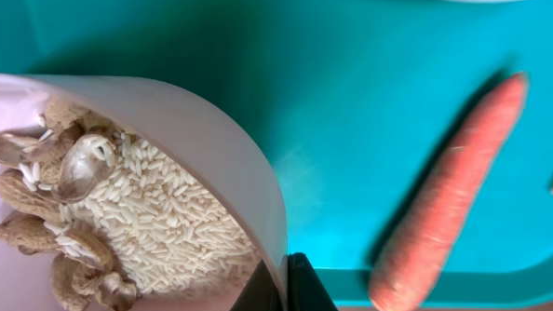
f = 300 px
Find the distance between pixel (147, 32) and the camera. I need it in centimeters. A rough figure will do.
12cm

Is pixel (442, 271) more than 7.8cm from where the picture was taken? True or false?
true

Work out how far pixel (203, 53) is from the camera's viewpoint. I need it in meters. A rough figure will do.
0.12m

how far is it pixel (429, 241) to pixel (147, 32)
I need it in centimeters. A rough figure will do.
15cm

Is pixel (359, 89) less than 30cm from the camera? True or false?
true

